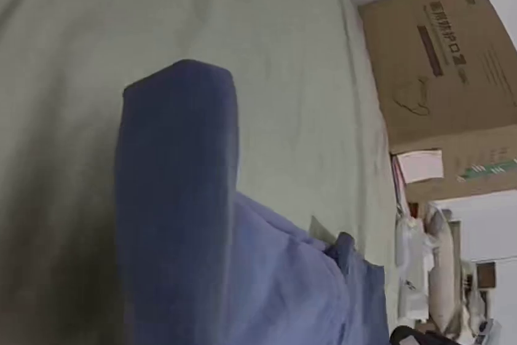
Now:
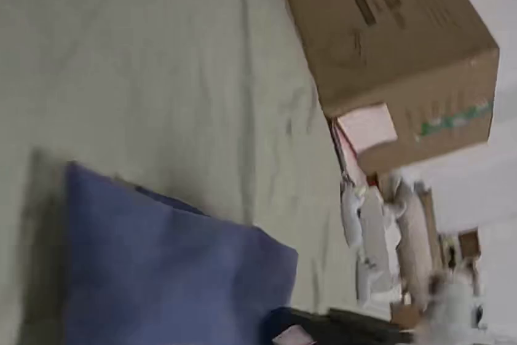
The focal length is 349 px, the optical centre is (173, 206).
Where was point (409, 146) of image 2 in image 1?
[451, 184]
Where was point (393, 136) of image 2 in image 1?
[439, 175]
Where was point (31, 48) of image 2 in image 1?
[282, 128]
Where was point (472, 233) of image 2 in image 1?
[490, 265]
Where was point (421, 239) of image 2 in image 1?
[448, 266]
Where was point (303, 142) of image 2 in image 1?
[380, 182]
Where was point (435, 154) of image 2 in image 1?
[472, 193]
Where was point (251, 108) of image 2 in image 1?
[359, 159]
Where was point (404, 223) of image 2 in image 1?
[437, 252]
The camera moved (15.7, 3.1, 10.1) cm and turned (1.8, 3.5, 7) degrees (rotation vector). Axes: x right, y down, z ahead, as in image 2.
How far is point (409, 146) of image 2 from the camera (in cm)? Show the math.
Match in image 1: (451, 184)
Lens distortion: too large to triangulate
Estimated depth ≈ 93.3 cm
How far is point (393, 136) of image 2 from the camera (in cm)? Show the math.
Match in image 1: (439, 175)
Lens distortion: too large to triangulate
Estimated depth ≈ 88.6 cm
